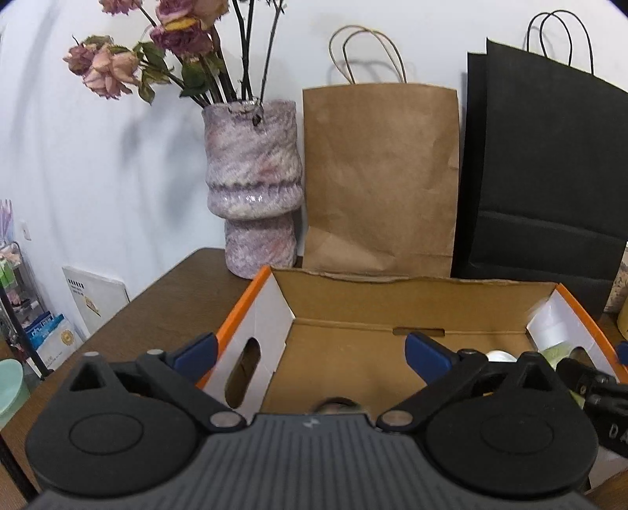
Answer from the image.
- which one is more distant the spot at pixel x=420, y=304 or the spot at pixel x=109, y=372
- Of the pair the spot at pixel x=420, y=304 and the spot at pixel x=109, y=372, the one farther out is the spot at pixel x=420, y=304.
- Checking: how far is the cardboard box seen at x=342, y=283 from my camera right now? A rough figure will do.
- The camera's distance to the cardboard box seen at x=342, y=283 comes out to 281 mm.
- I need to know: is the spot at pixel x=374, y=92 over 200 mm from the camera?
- Yes
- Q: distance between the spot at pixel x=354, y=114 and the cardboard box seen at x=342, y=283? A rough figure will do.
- A string stretched from the spot at pixel x=354, y=114 to the cardboard box seen at x=342, y=283 would measure 207 mm.
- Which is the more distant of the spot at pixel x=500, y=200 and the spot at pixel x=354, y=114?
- Of the spot at pixel x=500, y=200 and the spot at pixel x=354, y=114, the one farther from the camera is the spot at pixel x=354, y=114.
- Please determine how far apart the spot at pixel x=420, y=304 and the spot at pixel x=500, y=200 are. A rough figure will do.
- The vector from the spot at pixel x=420, y=304 to the spot at pixel x=500, y=200 has a length of 145 mm.
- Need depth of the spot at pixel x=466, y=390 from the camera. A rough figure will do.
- The spot at pixel x=466, y=390 appears at a camera distance of 73 mm.
